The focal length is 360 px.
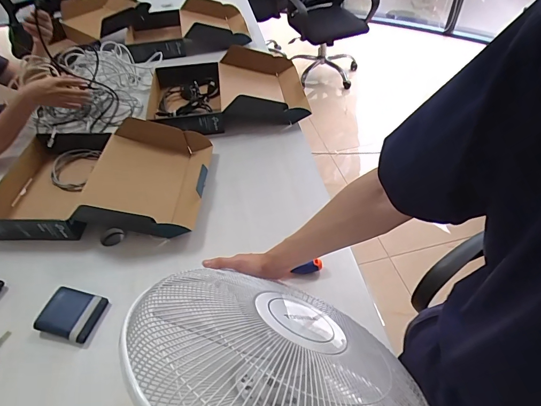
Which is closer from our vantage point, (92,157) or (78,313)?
(78,313)

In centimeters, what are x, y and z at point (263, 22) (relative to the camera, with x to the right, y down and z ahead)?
(-4.3, -108.3, 214.8)

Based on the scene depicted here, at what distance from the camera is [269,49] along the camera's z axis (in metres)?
2.451

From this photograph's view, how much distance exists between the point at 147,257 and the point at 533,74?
789mm

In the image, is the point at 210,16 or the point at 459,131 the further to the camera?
the point at 210,16

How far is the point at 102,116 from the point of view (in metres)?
1.120

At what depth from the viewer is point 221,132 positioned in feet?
3.642

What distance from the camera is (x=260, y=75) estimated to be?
1.257 meters

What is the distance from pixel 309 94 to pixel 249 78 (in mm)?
1397

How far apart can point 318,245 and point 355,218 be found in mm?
83

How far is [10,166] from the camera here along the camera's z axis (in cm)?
98.2

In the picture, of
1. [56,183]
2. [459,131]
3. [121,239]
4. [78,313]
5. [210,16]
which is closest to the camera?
[459,131]

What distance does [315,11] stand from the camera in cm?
214.0

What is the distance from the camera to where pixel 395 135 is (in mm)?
441

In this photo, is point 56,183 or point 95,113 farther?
point 95,113

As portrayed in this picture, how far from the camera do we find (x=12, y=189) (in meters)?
0.984

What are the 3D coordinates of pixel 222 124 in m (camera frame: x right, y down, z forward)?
(-0.147, -0.237, 1.090)

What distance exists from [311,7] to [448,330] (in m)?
2.119

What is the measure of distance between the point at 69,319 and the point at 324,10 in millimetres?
2147

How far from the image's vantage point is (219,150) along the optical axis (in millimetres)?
1079

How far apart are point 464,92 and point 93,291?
75.1 cm

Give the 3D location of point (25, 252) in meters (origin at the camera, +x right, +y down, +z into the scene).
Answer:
(-0.560, 0.113, 0.826)

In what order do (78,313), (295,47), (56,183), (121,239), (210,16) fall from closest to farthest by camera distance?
(78,313) < (121,239) < (56,183) < (210,16) < (295,47)
